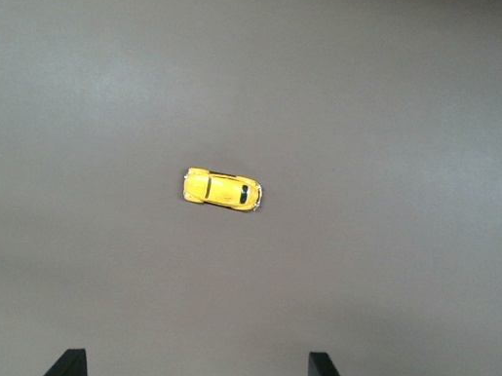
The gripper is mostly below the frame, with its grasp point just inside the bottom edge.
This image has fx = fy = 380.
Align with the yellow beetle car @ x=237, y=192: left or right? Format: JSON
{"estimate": "right"}
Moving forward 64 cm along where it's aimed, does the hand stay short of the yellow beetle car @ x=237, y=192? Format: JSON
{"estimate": false}
